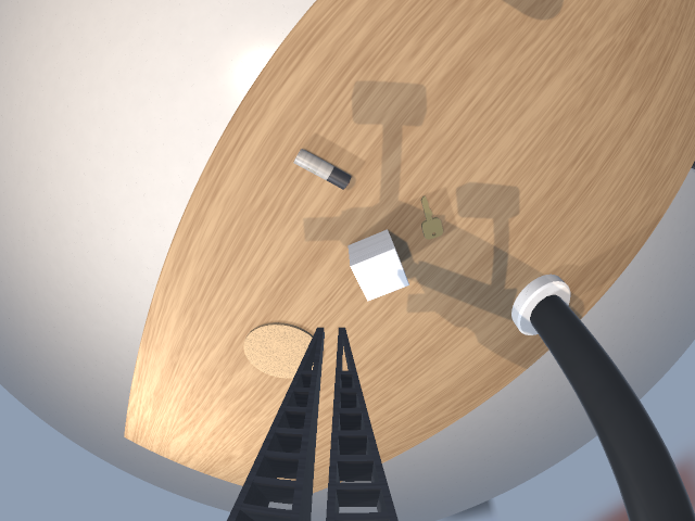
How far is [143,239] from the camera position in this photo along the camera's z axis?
3.018ft

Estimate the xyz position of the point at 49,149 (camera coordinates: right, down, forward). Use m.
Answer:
(-1.190, -0.444, 0.695)

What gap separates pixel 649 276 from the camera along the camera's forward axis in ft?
3.745

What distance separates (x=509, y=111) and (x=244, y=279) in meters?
0.321

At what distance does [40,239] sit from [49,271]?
185 millimetres

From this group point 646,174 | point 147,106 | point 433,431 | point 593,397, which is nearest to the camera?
point 593,397

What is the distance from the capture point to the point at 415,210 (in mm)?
277

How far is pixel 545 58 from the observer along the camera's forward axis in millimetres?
199

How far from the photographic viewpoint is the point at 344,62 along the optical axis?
20.9 centimetres

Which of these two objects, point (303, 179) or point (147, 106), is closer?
point (303, 179)

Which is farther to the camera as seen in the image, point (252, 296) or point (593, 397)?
point (252, 296)

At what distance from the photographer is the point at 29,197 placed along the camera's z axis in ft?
2.525

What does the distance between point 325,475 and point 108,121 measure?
125.6 centimetres

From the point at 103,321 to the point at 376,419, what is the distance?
56.15 inches

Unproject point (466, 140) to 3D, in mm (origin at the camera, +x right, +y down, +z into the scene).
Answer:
(110, -111, 244)

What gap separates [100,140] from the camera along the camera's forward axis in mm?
725

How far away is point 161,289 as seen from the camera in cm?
31.0
